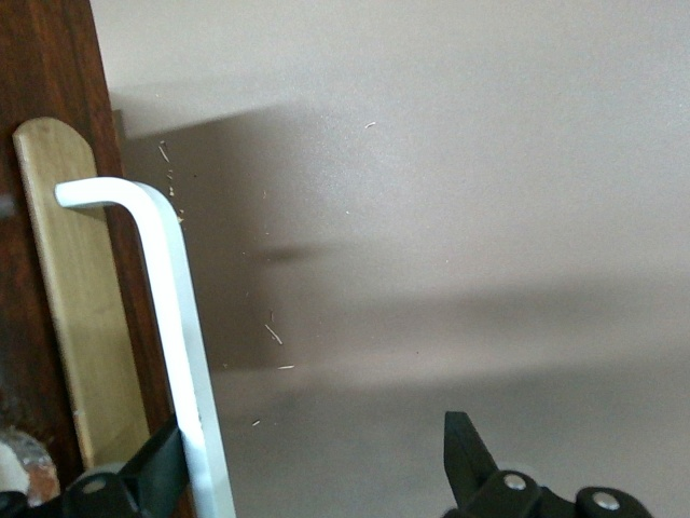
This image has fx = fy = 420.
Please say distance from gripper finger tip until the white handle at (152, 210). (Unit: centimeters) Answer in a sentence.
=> From the end effector fingertips to the white handle at (152, 210) it is 10.0 cm.
